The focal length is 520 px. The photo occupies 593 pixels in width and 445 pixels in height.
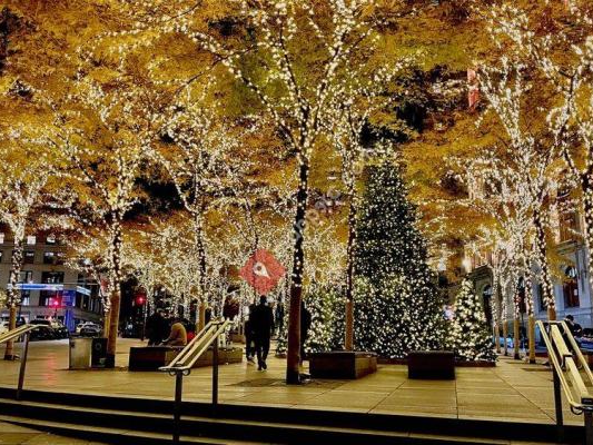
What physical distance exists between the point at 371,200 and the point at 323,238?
8254mm

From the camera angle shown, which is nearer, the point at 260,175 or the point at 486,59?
the point at 486,59

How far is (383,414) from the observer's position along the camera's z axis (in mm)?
6454

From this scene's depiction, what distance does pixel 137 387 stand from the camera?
367 inches

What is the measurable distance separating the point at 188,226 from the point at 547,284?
17972mm

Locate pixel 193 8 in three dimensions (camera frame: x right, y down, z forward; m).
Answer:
(-1.96, -4.07, 9.96)

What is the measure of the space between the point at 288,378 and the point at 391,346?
7192 mm

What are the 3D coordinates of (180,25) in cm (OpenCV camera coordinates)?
(-236, -403, 1071)

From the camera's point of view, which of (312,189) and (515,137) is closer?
(515,137)

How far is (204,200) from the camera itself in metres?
17.9

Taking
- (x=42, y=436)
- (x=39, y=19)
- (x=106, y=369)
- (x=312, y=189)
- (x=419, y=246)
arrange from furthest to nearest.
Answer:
(x=312, y=189), (x=419, y=246), (x=106, y=369), (x=39, y=19), (x=42, y=436)

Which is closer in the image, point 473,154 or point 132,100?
point 132,100

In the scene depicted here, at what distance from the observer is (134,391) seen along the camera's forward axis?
8.80 metres

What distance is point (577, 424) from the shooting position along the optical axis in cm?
592

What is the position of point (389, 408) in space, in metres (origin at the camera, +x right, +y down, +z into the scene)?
(1.26, 2.50, 6.97)

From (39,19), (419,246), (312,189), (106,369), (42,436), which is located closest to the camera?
(42,436)

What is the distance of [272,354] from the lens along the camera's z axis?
72.3 feet

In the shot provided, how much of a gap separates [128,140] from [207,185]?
3688mm

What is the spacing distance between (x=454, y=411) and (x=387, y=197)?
11.2 m

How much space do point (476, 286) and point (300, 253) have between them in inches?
1681

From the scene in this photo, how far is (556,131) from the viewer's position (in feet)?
40.1

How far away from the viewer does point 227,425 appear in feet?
21.9

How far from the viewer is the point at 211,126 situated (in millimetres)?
16939
